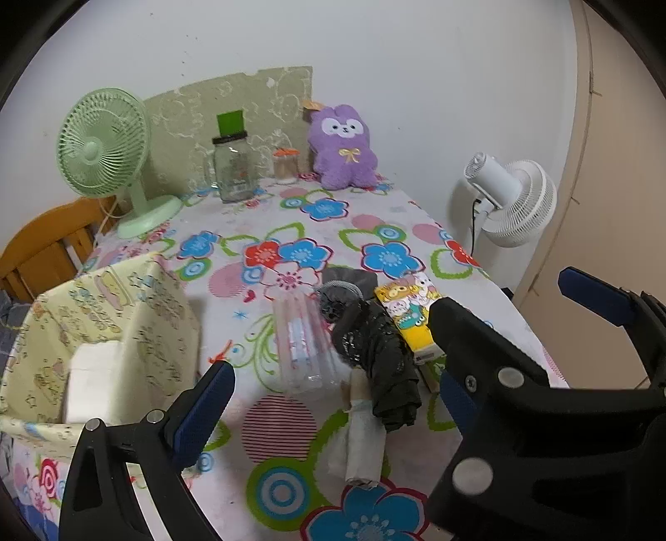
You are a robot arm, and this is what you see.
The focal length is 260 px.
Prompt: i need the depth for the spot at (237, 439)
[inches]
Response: 6.2 in

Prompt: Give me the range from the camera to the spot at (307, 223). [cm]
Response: 38.9 cm

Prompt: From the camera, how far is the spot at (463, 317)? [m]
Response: 0.074 m

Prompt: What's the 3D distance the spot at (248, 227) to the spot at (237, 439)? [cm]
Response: 32.1 cm

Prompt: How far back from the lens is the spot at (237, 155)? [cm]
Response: 41.2 cm

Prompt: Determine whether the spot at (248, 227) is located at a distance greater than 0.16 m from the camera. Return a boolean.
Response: true

